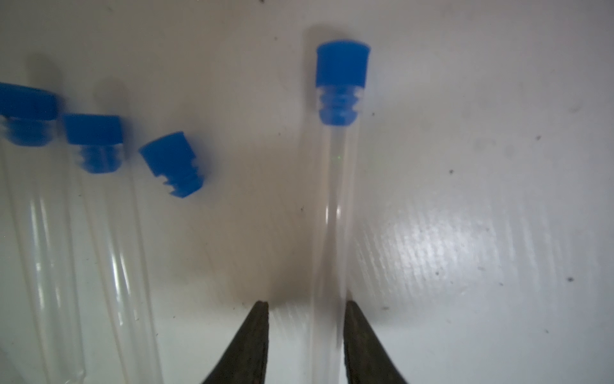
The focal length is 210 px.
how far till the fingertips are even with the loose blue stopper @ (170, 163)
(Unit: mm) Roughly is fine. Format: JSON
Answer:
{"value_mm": 11}
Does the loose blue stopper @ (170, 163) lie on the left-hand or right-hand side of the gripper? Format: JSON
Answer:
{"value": "left"}
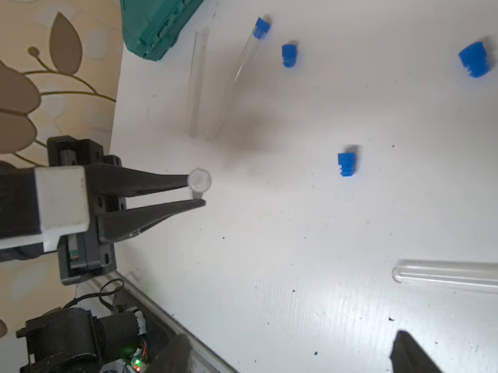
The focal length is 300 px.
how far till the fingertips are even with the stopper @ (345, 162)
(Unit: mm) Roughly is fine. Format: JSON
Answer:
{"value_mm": 195}
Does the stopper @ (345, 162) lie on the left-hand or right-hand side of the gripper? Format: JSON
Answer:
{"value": "right"}
